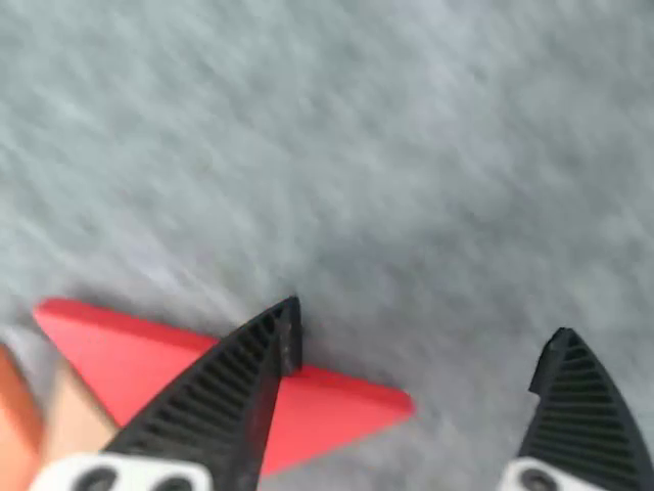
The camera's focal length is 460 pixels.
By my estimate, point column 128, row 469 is 72 millimetres from the camera.
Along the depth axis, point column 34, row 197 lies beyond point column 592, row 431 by 20 millimetres.
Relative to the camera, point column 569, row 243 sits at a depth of 118 millimetres.
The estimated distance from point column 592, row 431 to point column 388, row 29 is 90 millimetres.
